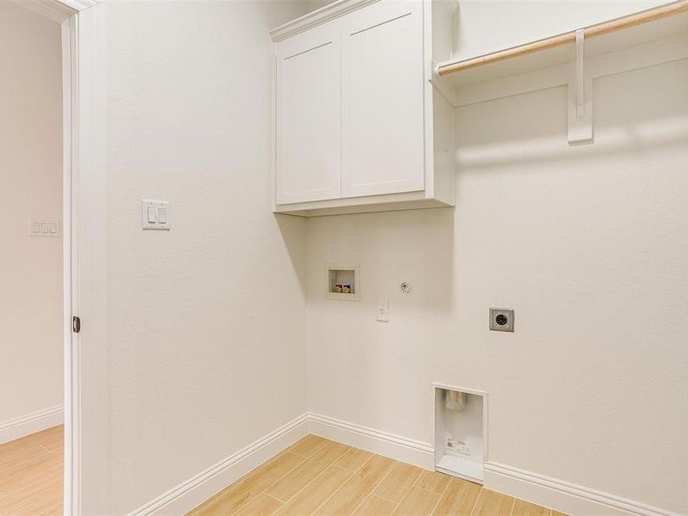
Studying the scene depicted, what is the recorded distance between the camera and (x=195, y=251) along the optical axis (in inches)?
68.7

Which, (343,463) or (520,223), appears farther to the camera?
(343,463)

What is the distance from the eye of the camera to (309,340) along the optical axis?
2.41 m

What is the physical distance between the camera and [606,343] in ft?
5.06

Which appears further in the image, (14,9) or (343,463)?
(14,9)

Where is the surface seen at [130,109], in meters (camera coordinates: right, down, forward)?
(-0.82, -0.57, 1.50)

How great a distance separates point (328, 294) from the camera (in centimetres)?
232

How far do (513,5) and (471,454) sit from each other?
217 centimetres

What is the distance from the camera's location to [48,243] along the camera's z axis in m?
2.59

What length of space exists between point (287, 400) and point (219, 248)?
1.00 m

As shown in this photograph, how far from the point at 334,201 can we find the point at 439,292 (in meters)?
0.71

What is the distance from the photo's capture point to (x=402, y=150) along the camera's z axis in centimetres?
170

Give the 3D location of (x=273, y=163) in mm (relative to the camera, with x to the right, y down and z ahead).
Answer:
(-389, -525, 2149)

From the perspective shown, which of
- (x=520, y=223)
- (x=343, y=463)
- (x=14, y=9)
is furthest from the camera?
(x=14, y=9)

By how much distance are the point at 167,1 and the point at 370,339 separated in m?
1.86

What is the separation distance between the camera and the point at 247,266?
2.00 m

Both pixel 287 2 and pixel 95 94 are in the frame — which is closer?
pixel 95 94

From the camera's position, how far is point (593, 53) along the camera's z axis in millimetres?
1534

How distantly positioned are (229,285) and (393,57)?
132cm

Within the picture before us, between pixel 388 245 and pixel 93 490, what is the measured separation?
1620 mm

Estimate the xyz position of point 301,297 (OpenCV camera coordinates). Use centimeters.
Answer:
(-26, 25, 238)

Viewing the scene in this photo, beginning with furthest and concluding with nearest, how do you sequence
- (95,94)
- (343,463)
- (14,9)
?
(14,9) > (343,463) > (95,94)

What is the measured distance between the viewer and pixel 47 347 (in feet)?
8.50
